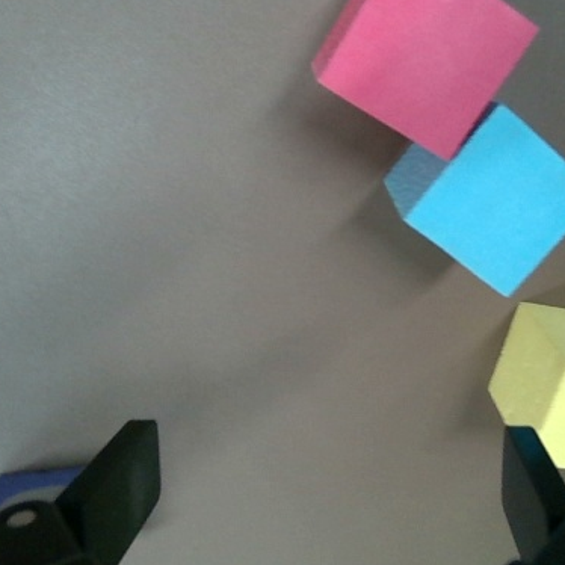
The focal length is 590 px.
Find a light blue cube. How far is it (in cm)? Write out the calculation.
Location: (496, 204)
Edges: (438, 246), (538, 136)
Apparent size = √((538 - 438)² + (246 - 136)²) = 149 px
Real size ≈ 5.9 cm
Distance from the camera = focal length · real size / apparent size = 590 · 5.9 / 149 = 23.4 cm
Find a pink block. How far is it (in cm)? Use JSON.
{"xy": [422, 46], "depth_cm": 21.2}
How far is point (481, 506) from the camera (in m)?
0.380
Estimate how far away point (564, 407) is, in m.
0.277
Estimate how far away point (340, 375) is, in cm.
33.0
